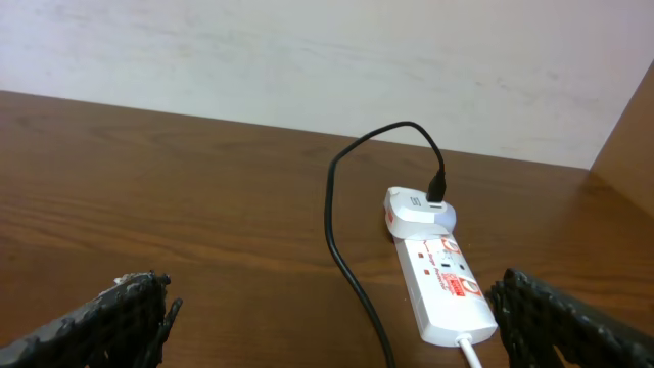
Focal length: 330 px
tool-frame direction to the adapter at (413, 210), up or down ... down
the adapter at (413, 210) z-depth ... 33.8 centimeters
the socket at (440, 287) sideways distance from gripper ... right 10.1 centimeters
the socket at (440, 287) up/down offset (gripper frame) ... down 13.1 centimeters
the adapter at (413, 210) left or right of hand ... right
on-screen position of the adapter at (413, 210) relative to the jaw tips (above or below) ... above
